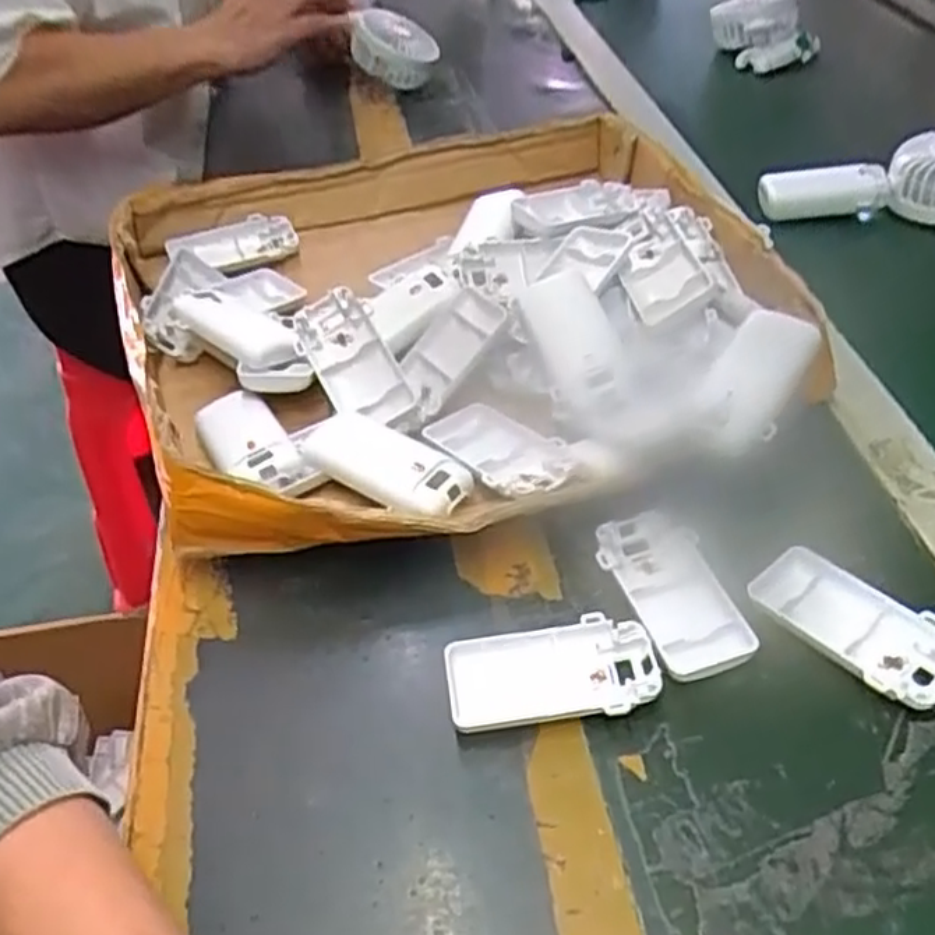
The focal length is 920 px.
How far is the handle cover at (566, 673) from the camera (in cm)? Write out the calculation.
Opposite edges: (447, 684), (657, 659)
Actual span: about 9.7 cm
Span in the image = sqrt((657 - 447)^2 + (684 - 659)^2) = 211 px
Distance from the camera = focal length * actual span / span in the image = 920 * 9.7 / 211 = 42.3 cm
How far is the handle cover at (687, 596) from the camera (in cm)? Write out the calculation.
Opposite edges: (629, 518), (722, 672)
Actual span: about 8.8 cm
Span in the image = sqrt((722 - 629)^2 + (672 - 518)^2) = 180 px
Distance from the camera = focal length * actual span / span in the image = 920 * 8.8 / 180 = 45.0 cm
